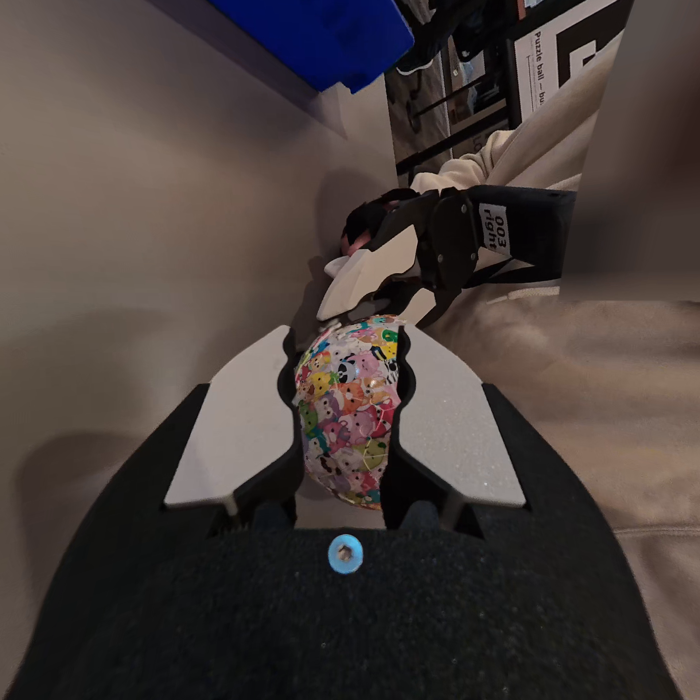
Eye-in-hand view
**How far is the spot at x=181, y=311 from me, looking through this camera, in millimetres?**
172mm.

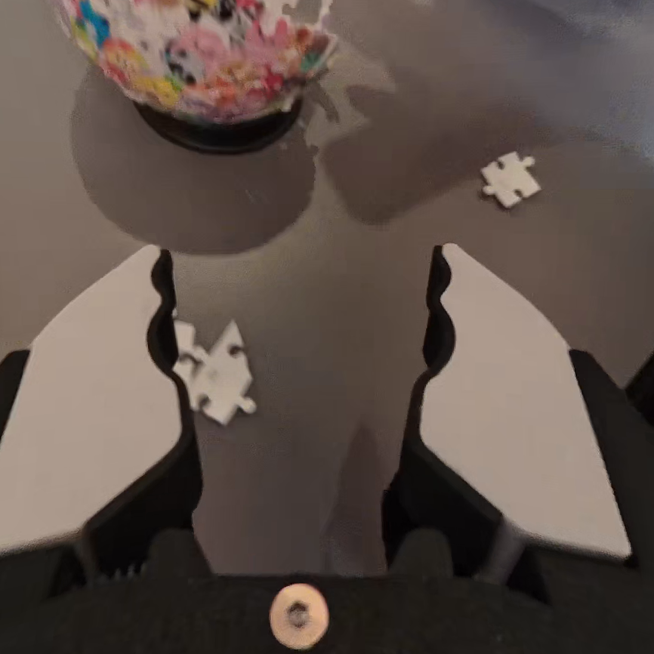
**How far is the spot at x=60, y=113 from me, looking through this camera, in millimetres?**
221mm.

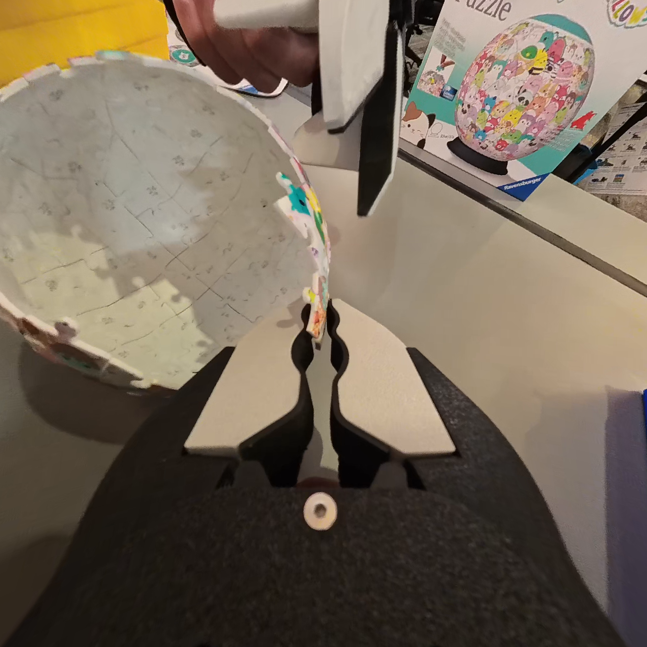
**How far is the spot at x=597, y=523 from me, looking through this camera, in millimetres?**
164mm.

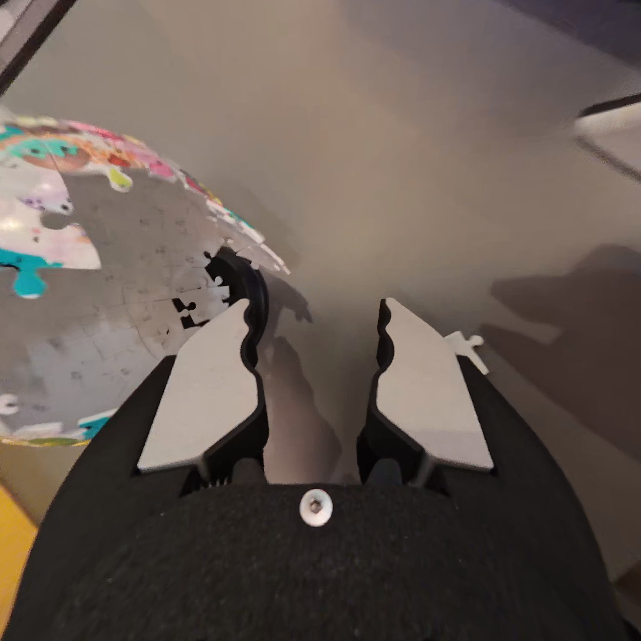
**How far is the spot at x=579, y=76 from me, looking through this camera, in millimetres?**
152mm.

